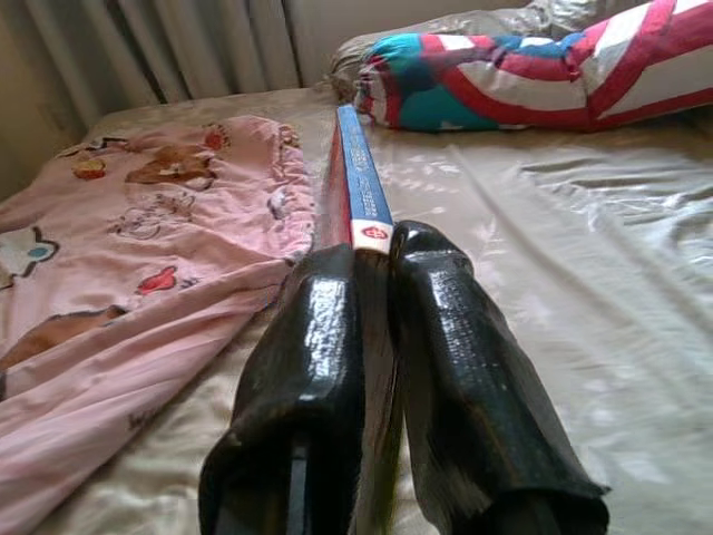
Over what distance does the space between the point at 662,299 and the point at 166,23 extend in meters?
1.339

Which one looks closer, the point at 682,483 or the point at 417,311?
the point at 417,311

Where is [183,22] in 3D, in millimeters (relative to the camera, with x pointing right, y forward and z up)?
(-466, 1220, 669)

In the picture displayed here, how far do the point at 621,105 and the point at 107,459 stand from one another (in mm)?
1019

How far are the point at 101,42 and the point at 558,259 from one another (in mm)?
1321

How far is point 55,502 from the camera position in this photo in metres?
0.409

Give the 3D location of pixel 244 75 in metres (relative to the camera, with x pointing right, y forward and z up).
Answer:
(-0.329, 1.353, 0.580)

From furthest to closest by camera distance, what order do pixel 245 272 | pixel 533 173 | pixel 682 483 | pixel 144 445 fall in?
pixel 533 173 > pixel 245 272 > pixel 144 445 > pixel 682 483

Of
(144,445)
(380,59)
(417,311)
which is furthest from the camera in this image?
(380,59)

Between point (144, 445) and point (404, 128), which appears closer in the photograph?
point (144, 445)

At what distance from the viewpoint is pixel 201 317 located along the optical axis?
0.558 metres

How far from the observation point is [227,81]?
4.534 ft

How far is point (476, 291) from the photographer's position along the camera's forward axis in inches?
2.77

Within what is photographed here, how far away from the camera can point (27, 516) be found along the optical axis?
39.4 cm

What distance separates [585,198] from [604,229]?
87 mm

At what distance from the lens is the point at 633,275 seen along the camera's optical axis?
0.601 metres

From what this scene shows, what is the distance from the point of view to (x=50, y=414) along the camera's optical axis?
46.0cm

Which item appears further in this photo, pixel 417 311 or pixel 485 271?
pixel 485 271

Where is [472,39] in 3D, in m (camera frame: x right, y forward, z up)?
(0.260, 0.949, 0.485)

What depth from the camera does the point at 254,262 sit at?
652mm

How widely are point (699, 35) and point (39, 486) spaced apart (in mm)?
1127

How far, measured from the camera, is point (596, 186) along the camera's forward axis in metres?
0.776

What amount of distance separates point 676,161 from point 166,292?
0.910 m
